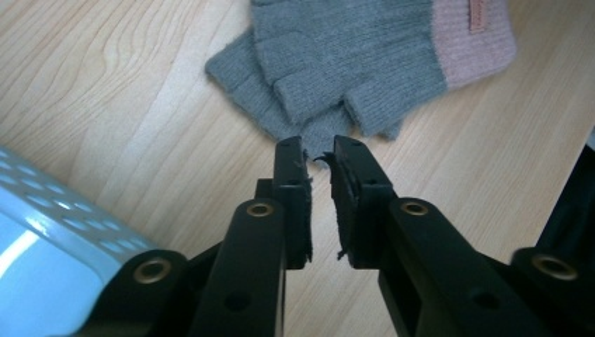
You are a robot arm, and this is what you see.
Tell me the distance between the camera and point (359, 62). In centimeters, please.
18.2
From the camera, how far is point (418, 246) in centimeters?
6.3
How far is point (521, 136) from where the picture was taken in centimeters?
20.8
Which is farther out, point (56, 136) or point (431, 239)?
point (56, 136)
Say the depth of point (441, 121). In centimeters, please.
19.9
